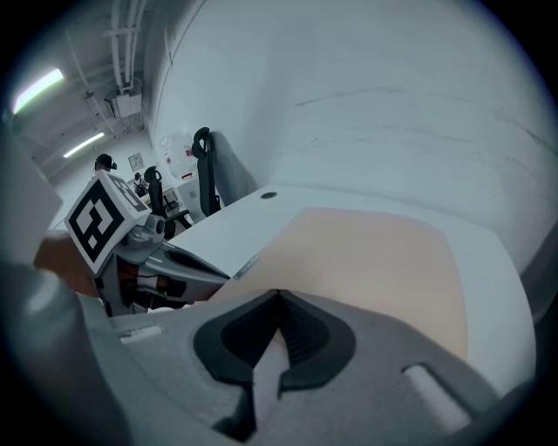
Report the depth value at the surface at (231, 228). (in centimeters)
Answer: 37.1 centimeters
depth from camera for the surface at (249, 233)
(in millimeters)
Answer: 338 millimeters
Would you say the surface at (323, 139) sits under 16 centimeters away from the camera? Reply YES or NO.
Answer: NO
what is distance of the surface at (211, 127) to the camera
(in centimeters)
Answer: 72.7 centimeters
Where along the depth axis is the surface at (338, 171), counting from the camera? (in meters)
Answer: 0.410 meters
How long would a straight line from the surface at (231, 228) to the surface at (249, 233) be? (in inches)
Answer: 2.8 inches
